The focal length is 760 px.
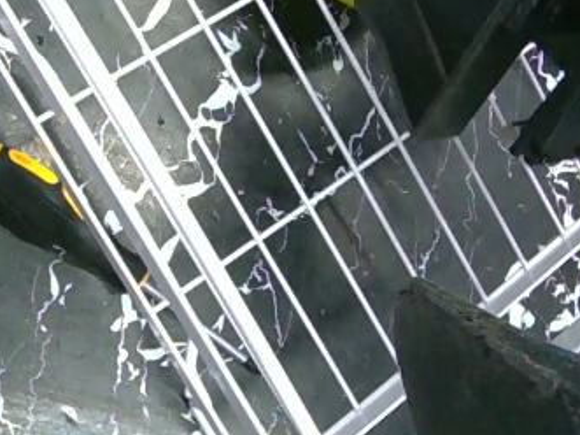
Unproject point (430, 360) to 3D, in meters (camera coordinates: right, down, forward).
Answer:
(0.023, 0.024, 0.135)

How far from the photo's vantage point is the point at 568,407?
9.1cm

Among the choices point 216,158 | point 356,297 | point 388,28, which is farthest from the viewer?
point 356,297

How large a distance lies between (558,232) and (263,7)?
0.201 meters

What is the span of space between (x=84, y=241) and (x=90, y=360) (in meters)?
0.054

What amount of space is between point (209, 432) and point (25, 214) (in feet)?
0.416

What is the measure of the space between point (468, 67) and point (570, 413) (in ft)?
0.570

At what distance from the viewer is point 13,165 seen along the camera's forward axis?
285mm

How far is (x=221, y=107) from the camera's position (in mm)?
350

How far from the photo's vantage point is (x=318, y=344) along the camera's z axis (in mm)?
364

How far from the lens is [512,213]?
1.375 ft

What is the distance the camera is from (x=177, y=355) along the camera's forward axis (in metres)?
0.328

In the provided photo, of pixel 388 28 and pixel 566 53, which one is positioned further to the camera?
pixel 388 28

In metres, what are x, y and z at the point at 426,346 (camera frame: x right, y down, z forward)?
(0.023, 0.022, 0.137)

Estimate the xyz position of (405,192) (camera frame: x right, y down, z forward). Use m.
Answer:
(0.056, -0.013, 0.391)

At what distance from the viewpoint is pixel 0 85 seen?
0.307m

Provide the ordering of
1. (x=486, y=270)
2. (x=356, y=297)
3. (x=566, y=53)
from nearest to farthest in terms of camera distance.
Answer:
(x=566, y=53) < (x=356, y=297) < (x=486, y=270)

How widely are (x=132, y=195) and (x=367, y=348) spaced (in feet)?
0.452

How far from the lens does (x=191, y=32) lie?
1.119 feet

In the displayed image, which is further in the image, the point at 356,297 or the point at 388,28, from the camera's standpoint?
the point at 356,297

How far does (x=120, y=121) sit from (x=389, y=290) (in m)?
0.224

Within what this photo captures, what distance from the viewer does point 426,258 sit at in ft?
1.297
